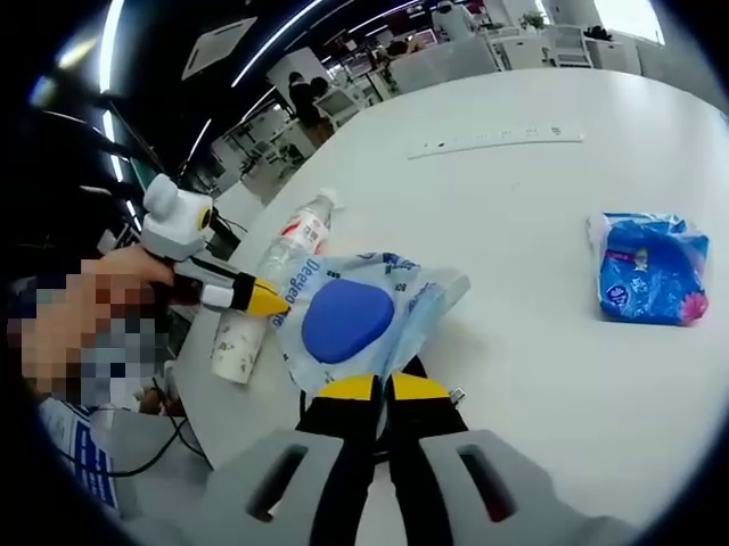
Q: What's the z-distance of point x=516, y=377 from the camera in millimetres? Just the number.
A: 128
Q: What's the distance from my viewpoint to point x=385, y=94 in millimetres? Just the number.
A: 3020
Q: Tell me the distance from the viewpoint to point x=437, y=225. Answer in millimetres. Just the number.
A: 251
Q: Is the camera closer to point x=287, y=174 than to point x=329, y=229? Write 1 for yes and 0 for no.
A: 0
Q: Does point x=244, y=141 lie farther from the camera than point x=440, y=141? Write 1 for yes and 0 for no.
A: 1
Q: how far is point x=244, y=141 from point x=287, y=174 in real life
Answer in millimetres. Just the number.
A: 1840
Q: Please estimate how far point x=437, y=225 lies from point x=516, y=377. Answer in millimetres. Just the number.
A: 172
